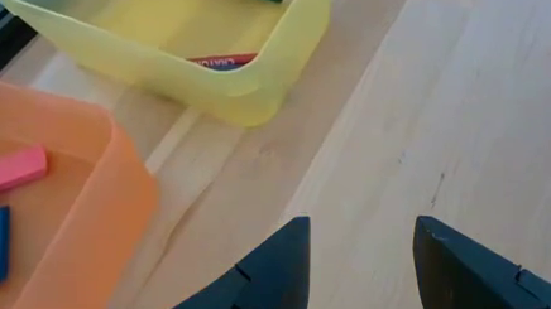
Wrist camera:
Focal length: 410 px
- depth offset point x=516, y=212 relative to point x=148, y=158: -56 mm
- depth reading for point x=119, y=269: 236 mm
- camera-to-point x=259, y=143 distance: 265 mm
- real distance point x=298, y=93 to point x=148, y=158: 106 mm
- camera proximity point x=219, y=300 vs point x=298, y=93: Point x=219, y=300
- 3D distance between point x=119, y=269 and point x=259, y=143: 109 mm
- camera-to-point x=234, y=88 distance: 223 mm
